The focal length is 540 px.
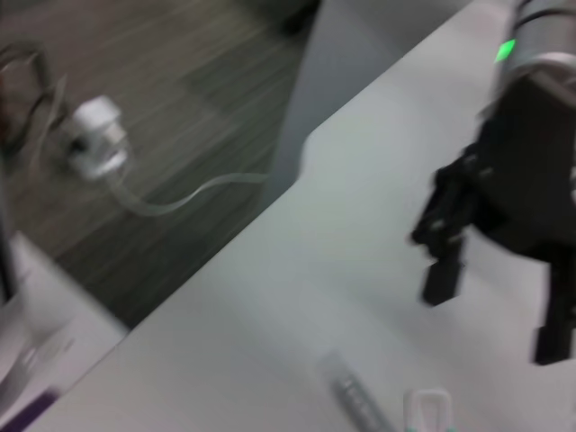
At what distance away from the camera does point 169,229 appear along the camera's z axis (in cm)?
128.7

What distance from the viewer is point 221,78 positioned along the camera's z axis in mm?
1640

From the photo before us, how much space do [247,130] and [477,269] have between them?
1189 millimetres

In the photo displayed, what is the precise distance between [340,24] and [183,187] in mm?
659

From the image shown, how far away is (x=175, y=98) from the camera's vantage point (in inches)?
60.71

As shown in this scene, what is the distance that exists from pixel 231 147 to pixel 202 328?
1.190 m

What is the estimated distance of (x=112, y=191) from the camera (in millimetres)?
1312

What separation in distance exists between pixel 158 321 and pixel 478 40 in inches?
18.84

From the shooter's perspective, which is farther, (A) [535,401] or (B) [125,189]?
(B) [125,189]

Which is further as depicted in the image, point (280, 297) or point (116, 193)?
point (116, 193)

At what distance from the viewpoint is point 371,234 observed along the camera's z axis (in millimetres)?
407

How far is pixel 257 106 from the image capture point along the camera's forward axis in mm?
1604

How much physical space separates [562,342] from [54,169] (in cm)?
126.3

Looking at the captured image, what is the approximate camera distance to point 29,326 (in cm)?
72.4

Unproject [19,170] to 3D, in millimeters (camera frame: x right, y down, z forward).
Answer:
(-645, -110, 1291)

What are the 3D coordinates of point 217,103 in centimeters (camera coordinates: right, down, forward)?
(-22.1, -32.9, 157.0)

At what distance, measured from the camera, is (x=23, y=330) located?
69.1 centimetres

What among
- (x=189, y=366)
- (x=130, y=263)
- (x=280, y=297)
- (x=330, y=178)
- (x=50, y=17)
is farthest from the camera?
(x=50, y=17)

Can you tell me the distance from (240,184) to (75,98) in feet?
1.625

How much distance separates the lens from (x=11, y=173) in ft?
4.211

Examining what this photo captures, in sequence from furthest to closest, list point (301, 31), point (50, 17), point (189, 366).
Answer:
point (301, 31) → point (50, 17) → point (189, 366)

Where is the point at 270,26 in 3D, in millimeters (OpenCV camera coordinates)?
(-81, -646, 1855)

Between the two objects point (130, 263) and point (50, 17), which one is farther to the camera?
point (50, 17)
